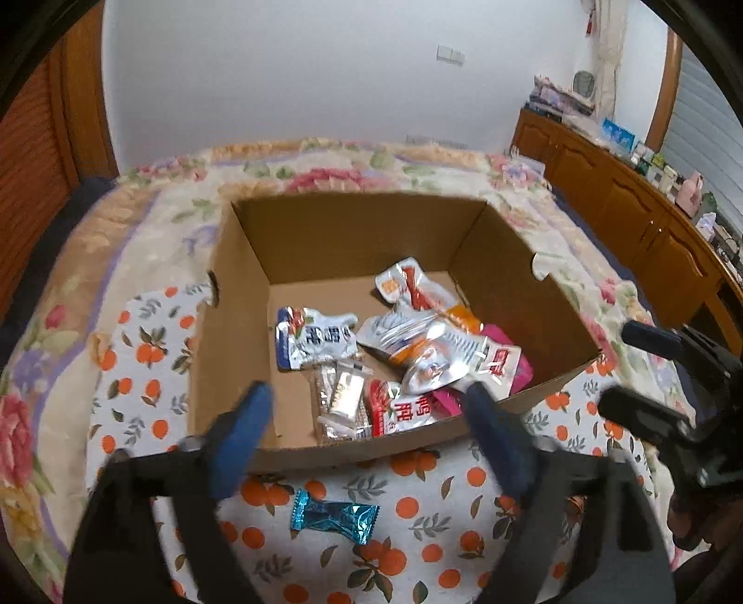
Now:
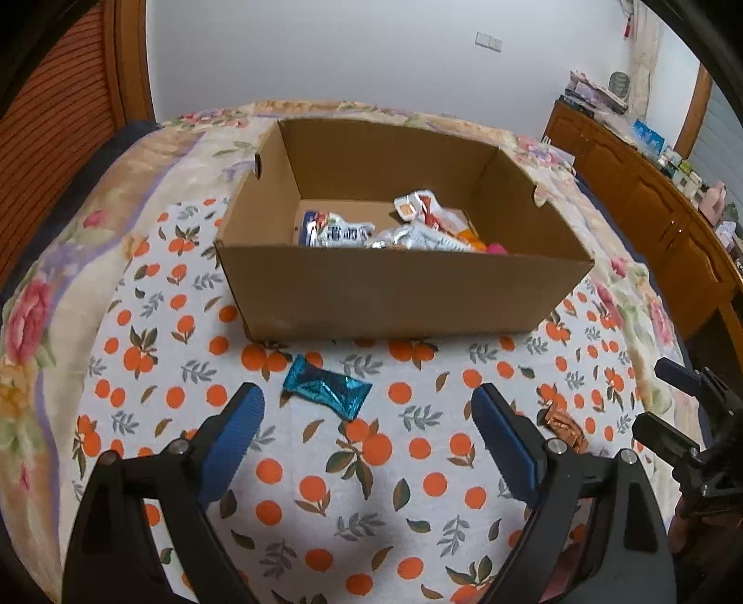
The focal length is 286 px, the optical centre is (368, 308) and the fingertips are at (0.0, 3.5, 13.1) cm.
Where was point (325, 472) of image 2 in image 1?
[348, 587]
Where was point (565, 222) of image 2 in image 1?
[569, 300]
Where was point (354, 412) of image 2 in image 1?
[365, 537]
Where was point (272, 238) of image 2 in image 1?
[245, 352]
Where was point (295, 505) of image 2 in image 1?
out of view
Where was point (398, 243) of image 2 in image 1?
[386, 341]
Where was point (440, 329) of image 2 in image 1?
[442, 439]
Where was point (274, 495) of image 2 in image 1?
out of view
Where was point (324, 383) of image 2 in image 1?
[332, 518]
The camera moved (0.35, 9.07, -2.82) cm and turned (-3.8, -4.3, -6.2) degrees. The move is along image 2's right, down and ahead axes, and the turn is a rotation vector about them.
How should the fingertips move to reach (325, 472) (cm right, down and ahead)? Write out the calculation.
Same point in image 1: (348, 587)
Lens distortion: too large to triangulate
Depth ≈ 19.4 cm
Right of the camera ≈ -3.3 cm
Down from the camera ≈ 12.7 cm
From the fingertips = (right, down, depth) − fingertips = (-3.3, 12.7, 19.4) − (0.0, 3.5, 13.1) = (-3.3, 9.2, 6.3) cm
Would closing now pinch that exact spot? no
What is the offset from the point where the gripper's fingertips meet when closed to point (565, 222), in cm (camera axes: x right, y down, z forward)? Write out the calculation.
Same point in image 1: (569, 300)
Lens distortion: too large to triangulate
Depth ≈ 23.3 cm
Right of the camera ≈ 20.2 cm
Down from the camera ≈ -8.8 cm
From the fingertips = (right, down, depth) − fingertips = (20.2, -8.8, 23.3) − (0.0, 3.5, 13.1) = (20.2, -12.3, 10.2) cm
Would closing now pinch that exact spot? no
